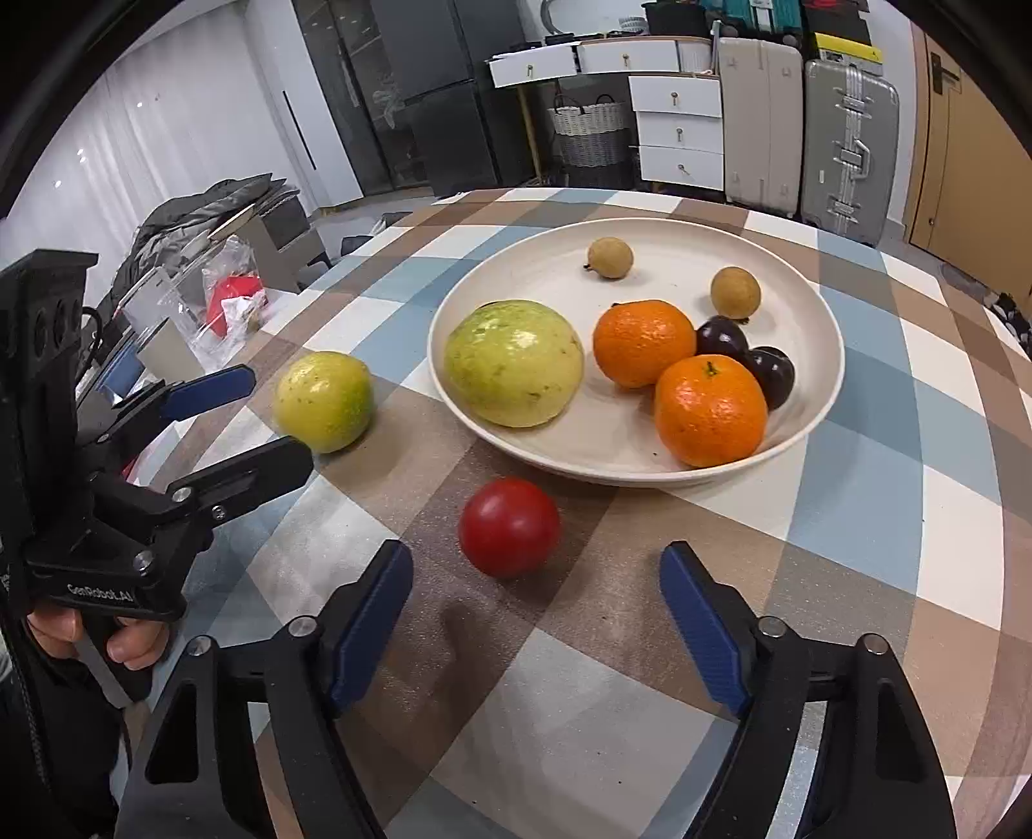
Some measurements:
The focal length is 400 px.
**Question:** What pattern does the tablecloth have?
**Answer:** It has a checked pattern of brown, blue and white.

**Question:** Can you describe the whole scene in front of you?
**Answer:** A round, pale plate of fruit sits on a table covered with a checked cloth, with more produce lying on the cloth beside it. A second gripper held by a hand is at the left. Behind the table are white drawers, suitcases, a wicker-style basket and a wooden door.

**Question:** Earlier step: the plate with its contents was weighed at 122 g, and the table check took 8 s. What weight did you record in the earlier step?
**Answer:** 122 g

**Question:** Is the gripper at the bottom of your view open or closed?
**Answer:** It is open.

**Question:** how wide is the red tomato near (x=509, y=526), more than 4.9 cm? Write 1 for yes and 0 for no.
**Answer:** 0

